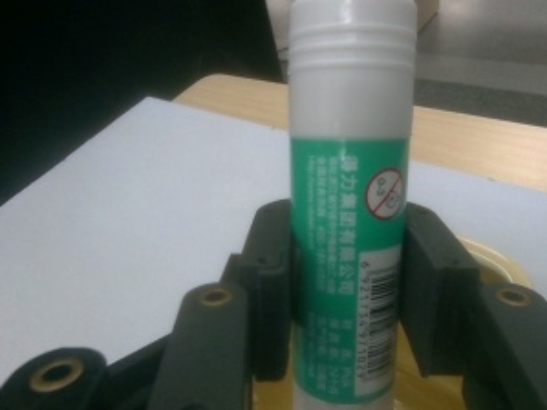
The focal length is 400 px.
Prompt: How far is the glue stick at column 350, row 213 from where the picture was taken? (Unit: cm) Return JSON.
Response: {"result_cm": 7.7}

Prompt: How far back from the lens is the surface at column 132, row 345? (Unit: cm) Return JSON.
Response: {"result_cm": 25.7}

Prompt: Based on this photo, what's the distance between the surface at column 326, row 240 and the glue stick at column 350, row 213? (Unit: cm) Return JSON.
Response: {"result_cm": 0.7}

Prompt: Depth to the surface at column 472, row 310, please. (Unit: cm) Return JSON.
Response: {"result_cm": 6.6}

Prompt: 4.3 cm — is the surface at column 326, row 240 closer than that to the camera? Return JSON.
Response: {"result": false}

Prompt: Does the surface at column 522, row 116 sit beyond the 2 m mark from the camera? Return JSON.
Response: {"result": false}

